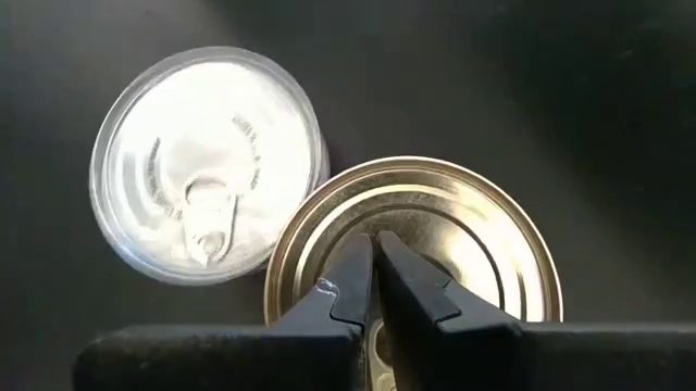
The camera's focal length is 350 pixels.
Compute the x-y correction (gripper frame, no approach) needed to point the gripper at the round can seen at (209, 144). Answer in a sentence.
The alignment correction needed for the round can seen at (209, 144) in the gripper's own frame is 5.7 centimetres left and 2.9 centimetres up.
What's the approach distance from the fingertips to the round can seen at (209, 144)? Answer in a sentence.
In the pointing direction, the distance still to close between the jaws and the round can seen at (209, 144) is 2.2 centimetres.
